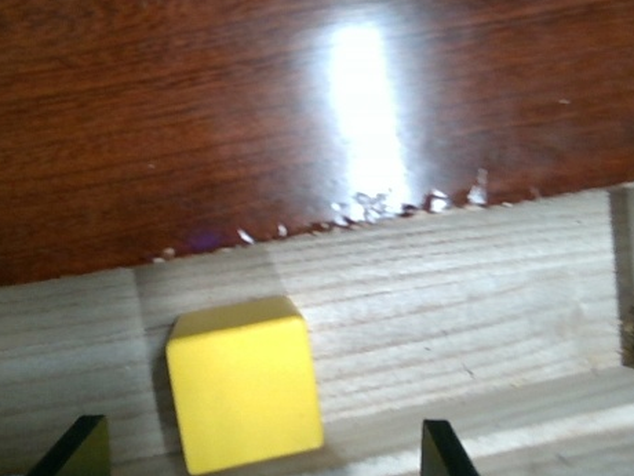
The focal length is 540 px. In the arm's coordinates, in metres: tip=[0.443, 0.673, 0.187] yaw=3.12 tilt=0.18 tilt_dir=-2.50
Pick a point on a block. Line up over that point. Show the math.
Block: pixel (239, 359)
Going straight down, the gripper lands at: (264, 409)
Offset right in the picture ≈ -0.008 m
Offset up in the picture ≈ 0.018 m
Picture right, in the arm's axes = (cos(yaw), sin(yaw)) = (cos(3.12), sin(3.12)) = (-1.000, 0.022)
Picture up, in the arm's axes = (-sin(yaw), cos(yaw)) = (-0.022, -1.000)
Move = offset right × picture right + offset up × picture up = -0.008 × (-1.000, 0.022) + 0.018 × (-0.022, -1.000) = (0.008, -0.018) m
New position = tip + move = (0.443, 0.673) + (0.008, -0.018) = (0.451, 0.655) m
Length of the move = √(0.008² + (-0.018)²) = 0.01970 m
Lined up already (within 0.02 m)? 0.01970 < 0.02, so yes
